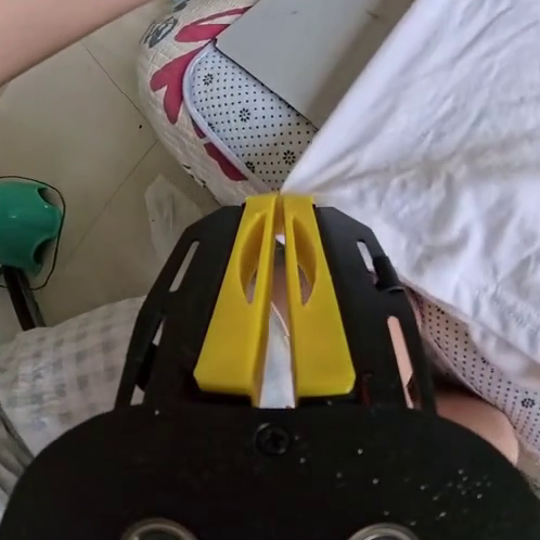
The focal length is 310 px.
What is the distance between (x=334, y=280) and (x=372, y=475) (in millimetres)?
51

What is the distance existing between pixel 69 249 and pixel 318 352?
1.67m

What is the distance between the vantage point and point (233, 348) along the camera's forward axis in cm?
7.2

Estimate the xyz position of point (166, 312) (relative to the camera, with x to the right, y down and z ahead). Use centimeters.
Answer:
(-2.7, 1.2, 7.9)

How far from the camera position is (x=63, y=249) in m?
1.40

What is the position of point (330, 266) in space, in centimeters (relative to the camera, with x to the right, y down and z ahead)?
(1.8, -0.1, 8.9)

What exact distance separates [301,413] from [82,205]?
1.66 m

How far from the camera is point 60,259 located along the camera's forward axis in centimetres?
140.5

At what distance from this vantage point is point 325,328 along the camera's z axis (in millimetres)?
75

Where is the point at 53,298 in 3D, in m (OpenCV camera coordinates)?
(-1.139, 0.199, 1.412)

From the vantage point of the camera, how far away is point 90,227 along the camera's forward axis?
135.5 centimetres

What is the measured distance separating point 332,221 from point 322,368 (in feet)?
0.17

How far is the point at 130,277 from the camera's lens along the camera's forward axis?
1301 millimetres

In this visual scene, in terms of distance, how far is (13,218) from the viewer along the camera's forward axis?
44.49 inches

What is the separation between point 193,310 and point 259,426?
3.6 centimetres

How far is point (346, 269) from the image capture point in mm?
88

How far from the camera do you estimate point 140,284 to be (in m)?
1.28
